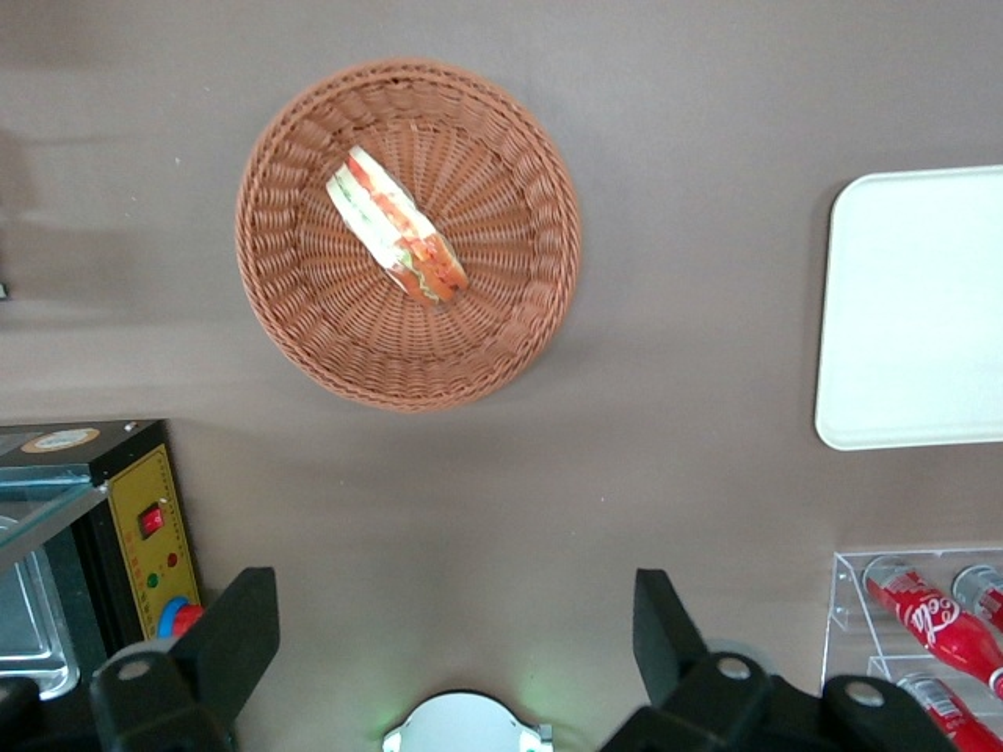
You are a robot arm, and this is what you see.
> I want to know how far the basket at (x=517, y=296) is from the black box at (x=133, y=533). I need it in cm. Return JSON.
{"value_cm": 41.9}
